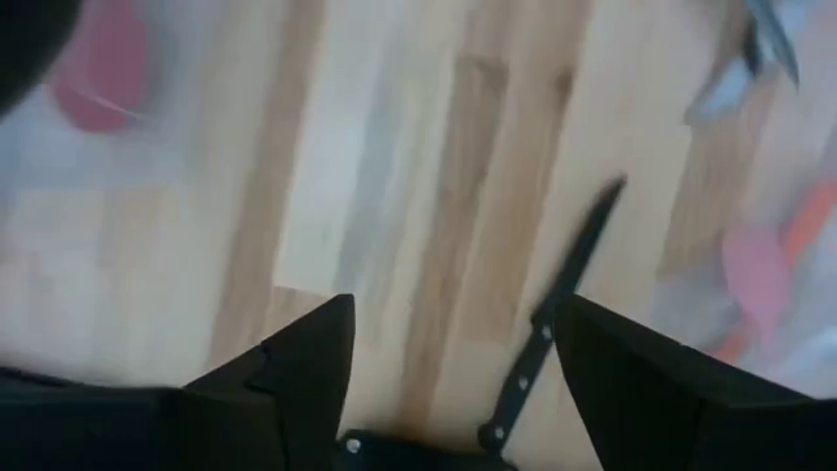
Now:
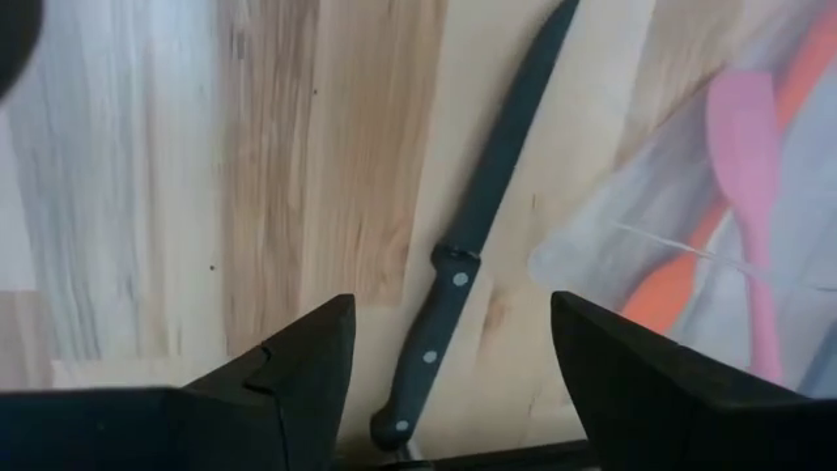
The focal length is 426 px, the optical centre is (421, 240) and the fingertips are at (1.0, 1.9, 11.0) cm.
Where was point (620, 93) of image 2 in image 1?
[659, 233]
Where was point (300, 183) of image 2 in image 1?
[462, 266]
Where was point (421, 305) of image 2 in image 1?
[522, 349]
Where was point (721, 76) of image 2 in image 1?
[731, 232]
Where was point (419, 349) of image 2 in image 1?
[516, 378]
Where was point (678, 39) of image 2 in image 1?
[698, 207]
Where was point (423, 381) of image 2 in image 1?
[516, 401]
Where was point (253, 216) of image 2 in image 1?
[436, 280]
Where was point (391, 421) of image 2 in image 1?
[492, 430]
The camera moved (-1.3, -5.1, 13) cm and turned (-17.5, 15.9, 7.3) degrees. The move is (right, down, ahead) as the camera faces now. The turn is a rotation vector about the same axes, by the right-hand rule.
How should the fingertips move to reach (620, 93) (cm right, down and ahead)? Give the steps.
Same point in image 1: (659, 233)
Lens distortion: small
Without the rotation = (659, 233) rotated by (17.5, -15.9, -7.3) degrees = (520, 83)
Disparity in x = 520 - 620 = -100 px
Pixels from centre = 520 - 421 = 99 px
Depth = (focal length * move right - pixels from centre * move ahead) / disparity = (426 * (-1.3) - 99 * 13) / (-100) = (-553.8 - 1287) / (-100) = -1840.8 / (-100) = 18.4 cm
Right of the camera = (x - centre x) * depth / focal length = (620 - 421) * 18.4 / 426 = 8.6 cm
Down from the camera = (y - centre y) * depth / focal length = (93 - 240) * 18.4 / 426 = -6.3 cm
From the fingertips = (right, down, depth) - fingertips = (8.6, -6.3, 18.4) - (1.0, 1.9, 11.0) = (7.6, -8.2, 7.4) cm
Between the fingers? no
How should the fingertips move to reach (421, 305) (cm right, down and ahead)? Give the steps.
Same point in image 1: (522, 349)
Lens distortion: small
Without the rotation = (522, 349) rotated by (17.5, -15.9, -7.3) degrees = (404, 209)
Disparity in y = 209 - 305 = -96 px
Pixels from centre = 209 - 240 = -31 px
Depth = (focal length * move down - pixels from centre * move ahead) / disparity = (426 * (-5.1) - (-31) * 13) / (-96) = (-2172.6 - (-403)) / (-96) = -1769.6 / (-96) = 18.4 cm
Right of the camera = (x - centre x) * depth / focal length = (421 - 421) * 18.4 / 426 = 0.0 cm
Down from the camera = (y - centre y) * depth / focal length = (305 - 240) * 18.4 / 426 = 2.8 cm
From the fingertips = (right, down, depth) - fingertips = (0.0, 2.8, 18.4) - (1.0, 1.9, 11.0) = (-1.0, 0.9, 7.4) cm
Between the fingers? no
